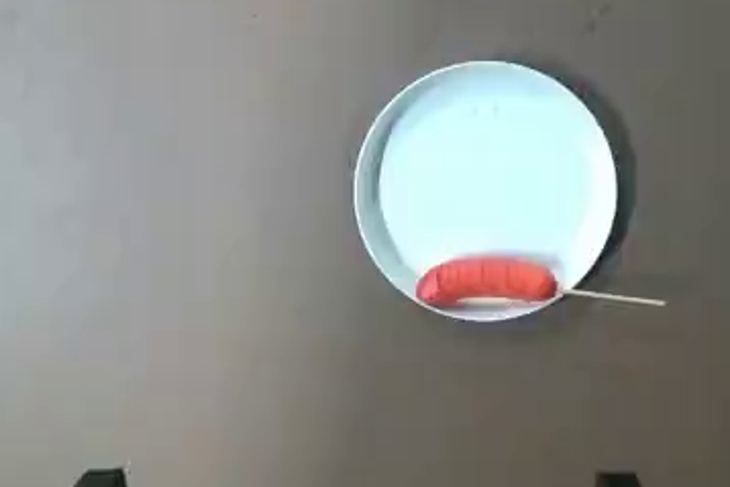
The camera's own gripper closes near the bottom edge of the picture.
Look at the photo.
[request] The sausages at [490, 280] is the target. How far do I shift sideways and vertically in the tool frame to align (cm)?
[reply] 6.3 cm to the right and 4.5 cm down
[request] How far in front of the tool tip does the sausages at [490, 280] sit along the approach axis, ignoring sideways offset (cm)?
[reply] roughly 39.3 cm
